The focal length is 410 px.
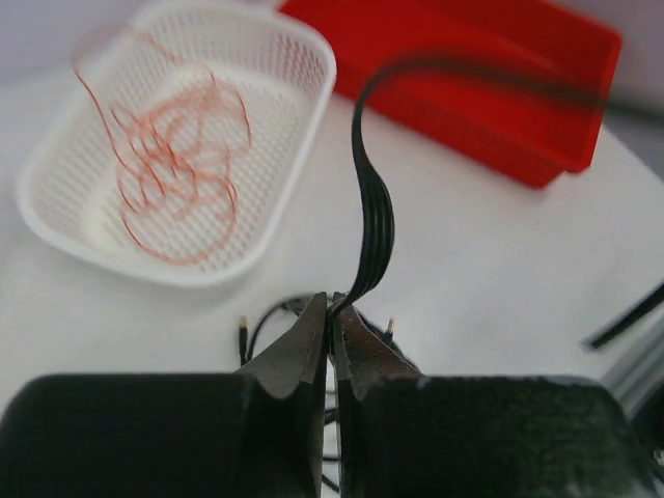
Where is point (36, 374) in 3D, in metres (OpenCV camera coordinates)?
(-0.283, 0.113, 0.383)

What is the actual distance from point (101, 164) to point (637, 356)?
0.661 m

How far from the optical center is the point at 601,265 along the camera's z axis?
0.518 metres

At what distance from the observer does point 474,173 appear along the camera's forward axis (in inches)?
21.56

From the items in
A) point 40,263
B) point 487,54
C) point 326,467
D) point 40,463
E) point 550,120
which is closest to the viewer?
point 40,463

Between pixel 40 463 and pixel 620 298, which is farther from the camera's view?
pixel 620 298

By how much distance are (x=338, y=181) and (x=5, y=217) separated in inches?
14.69

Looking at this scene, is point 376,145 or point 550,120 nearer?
point 376,145

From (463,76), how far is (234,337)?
0.507 m

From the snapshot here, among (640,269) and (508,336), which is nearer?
(508,336)

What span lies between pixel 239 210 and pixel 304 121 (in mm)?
156

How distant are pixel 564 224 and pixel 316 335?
1.760 ft

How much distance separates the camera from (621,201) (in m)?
0.564

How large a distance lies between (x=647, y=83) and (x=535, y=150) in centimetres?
29.7

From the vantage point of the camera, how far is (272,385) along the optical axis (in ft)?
0.229

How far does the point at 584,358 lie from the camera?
0.465 meters

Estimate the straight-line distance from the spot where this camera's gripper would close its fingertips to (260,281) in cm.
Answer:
31.0

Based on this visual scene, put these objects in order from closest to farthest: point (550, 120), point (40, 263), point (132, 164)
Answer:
point (40, 263) → point (132, 164) → point (550, 120)

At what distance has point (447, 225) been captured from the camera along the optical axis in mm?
510

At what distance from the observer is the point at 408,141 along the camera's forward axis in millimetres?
554

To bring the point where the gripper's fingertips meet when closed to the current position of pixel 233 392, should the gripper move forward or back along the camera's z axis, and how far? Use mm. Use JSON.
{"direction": "back", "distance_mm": 114}

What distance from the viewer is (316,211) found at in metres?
0.493

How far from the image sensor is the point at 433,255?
0.490 meters

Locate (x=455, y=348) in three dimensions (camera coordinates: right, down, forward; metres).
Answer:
(0.134, 0.102, 0.449)

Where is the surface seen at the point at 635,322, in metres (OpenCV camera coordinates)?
(0.369, 0.082, 0.493)

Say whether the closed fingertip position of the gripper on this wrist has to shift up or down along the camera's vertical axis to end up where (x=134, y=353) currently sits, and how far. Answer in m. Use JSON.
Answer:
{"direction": "down", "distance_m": 0.080}

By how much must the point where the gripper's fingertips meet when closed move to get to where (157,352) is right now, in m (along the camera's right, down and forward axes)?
(-0.176, 0.080, 0.255)
